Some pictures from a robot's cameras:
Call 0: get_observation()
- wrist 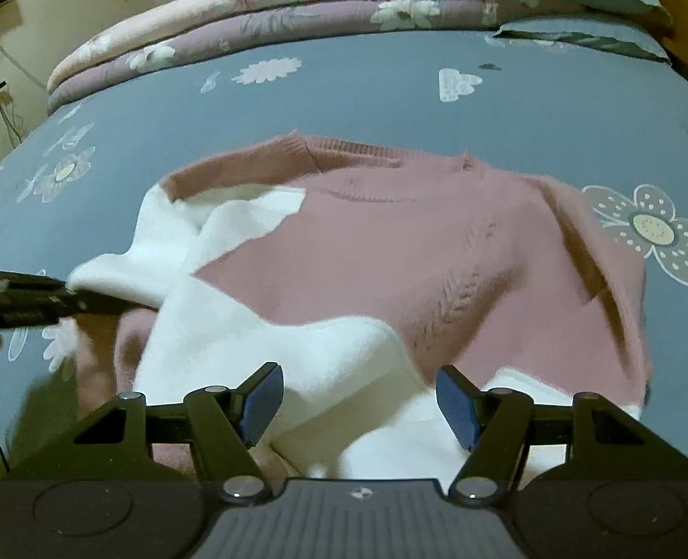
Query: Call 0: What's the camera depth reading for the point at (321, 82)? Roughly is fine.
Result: 25 inches
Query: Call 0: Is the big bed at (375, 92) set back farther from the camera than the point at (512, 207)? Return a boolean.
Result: True
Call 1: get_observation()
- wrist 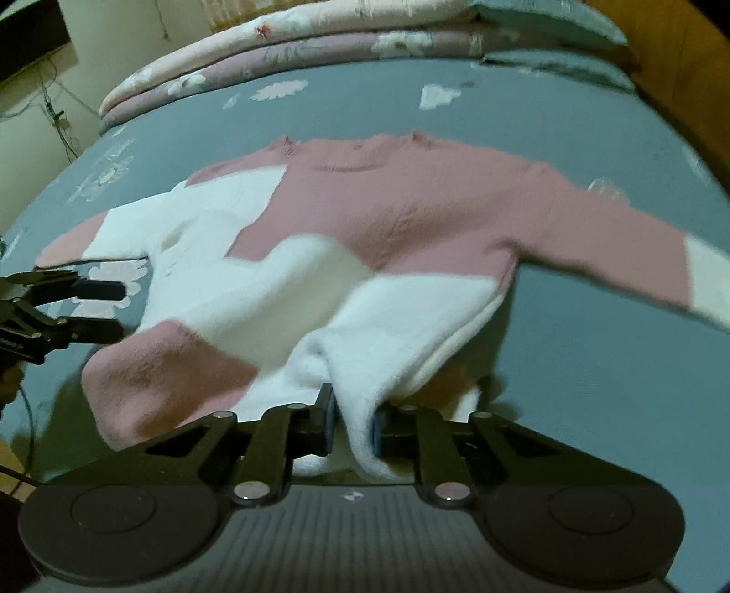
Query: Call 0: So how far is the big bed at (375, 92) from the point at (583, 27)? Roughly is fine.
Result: 22 inches
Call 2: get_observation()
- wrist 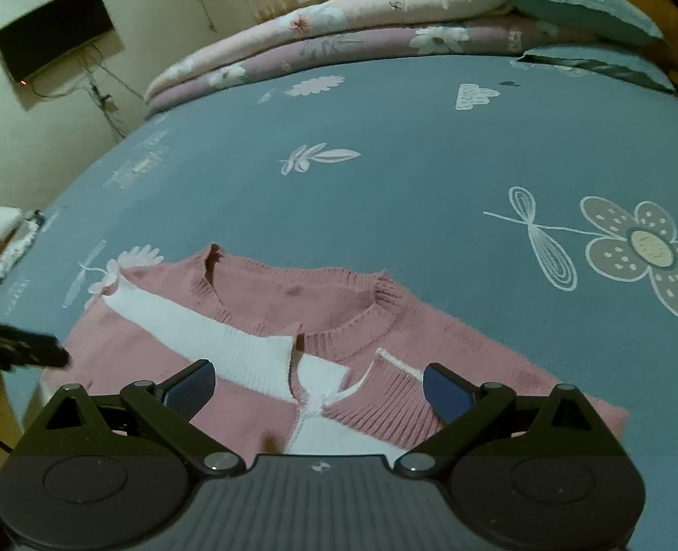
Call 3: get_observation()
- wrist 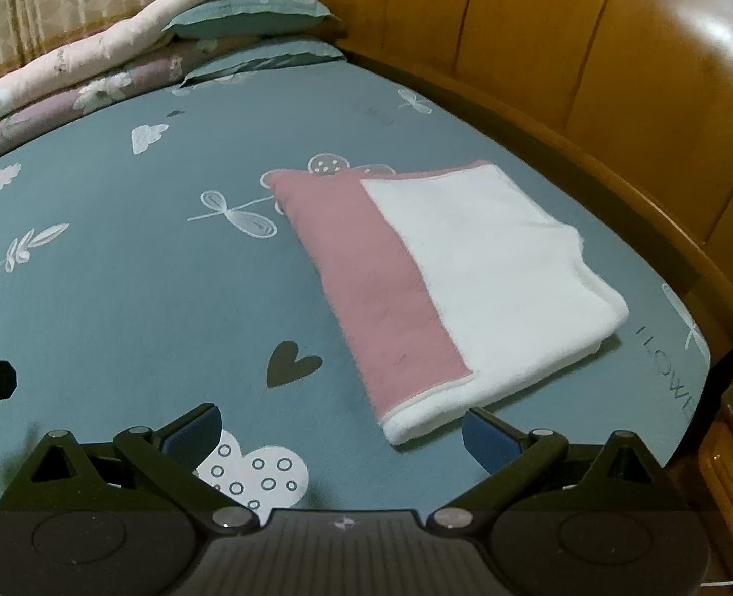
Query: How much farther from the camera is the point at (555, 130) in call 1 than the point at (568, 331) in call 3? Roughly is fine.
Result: 6 inches
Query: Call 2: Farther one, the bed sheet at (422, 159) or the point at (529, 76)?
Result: The point at (529, 76)
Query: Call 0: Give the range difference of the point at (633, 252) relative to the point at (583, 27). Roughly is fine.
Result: -17 inches
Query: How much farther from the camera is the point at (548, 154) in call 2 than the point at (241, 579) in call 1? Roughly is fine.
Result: 11 inches
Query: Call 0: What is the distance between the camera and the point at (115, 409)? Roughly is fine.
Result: 3 inches
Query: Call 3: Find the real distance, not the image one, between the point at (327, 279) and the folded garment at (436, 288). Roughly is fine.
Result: 3 inches
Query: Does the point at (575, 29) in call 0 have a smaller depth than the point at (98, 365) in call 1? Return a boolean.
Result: False
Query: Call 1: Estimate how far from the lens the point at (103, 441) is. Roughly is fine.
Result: 9 inches
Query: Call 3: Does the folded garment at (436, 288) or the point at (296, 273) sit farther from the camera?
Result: The point at (296, 273)
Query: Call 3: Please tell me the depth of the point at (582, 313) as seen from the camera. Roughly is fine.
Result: 10 inches
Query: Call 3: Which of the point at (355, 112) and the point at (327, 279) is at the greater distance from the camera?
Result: The point at (355, 112)
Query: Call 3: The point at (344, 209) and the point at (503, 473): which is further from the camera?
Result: The point at (344, 209)
